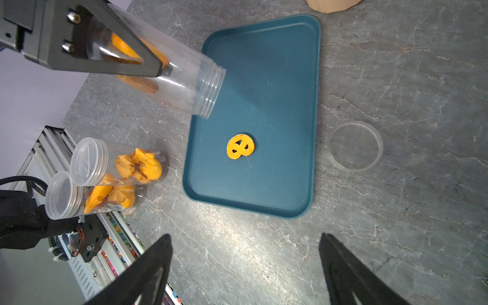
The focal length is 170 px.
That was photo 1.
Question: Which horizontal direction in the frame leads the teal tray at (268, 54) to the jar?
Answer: left

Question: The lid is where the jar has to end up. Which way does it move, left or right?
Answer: right

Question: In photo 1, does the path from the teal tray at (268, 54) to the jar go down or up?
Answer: down

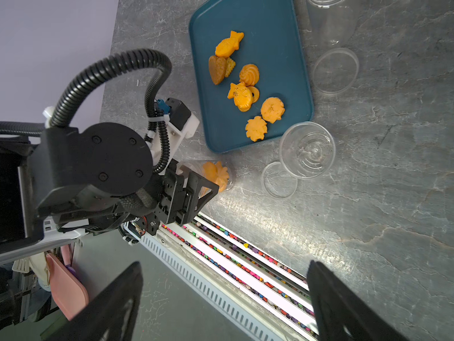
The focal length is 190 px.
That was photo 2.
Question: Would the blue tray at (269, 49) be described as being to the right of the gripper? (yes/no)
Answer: yes

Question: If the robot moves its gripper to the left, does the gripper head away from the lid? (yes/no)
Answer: yes

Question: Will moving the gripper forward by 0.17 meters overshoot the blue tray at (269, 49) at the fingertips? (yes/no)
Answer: no

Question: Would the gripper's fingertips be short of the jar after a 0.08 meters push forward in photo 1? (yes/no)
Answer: yes

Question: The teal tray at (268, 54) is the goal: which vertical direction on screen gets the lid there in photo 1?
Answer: up

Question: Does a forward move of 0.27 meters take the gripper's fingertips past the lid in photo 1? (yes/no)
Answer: yes

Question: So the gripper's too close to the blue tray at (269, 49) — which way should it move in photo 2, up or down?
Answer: down

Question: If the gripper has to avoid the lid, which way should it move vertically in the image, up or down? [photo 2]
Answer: down

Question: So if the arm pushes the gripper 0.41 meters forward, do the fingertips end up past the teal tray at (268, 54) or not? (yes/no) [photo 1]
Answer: yes

